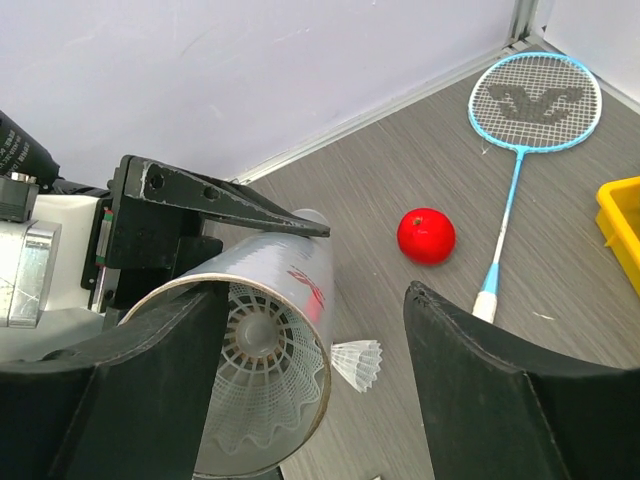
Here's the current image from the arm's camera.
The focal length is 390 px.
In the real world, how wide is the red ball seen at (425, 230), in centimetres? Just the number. 7.5
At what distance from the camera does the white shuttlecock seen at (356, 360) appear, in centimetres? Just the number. 46.4
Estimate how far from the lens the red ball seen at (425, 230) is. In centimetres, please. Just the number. 50.5
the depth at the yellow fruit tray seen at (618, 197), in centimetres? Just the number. 48.8
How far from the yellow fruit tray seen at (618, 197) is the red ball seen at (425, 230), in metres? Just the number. 0.244
